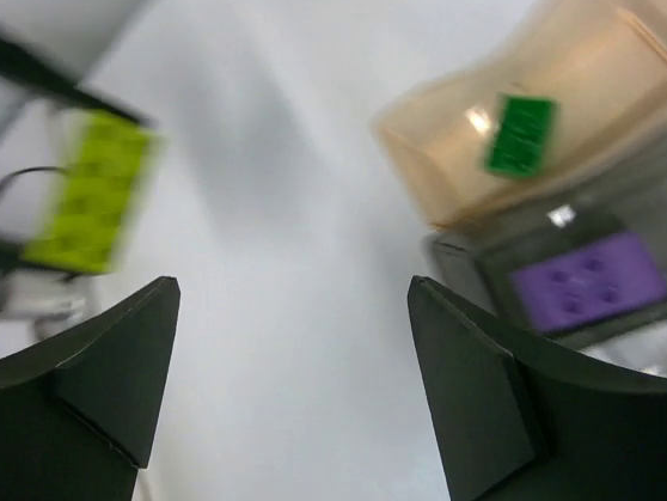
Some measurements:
During a right-to-left gripper sweep in the camera's view, is the purple lego at (x=607, y=279) reached after or before the gripper's present spot?
=> Before
Annotating this image, I draw a line starting at the dark green lego at (x=516, y=153) and ending at the gripper. Does it head left or right?
=> Left
To tow the purple lego at (x=607, y=279) closer to the centre of the photo, which side of it should the rope be tied to, right or left?
=> Left
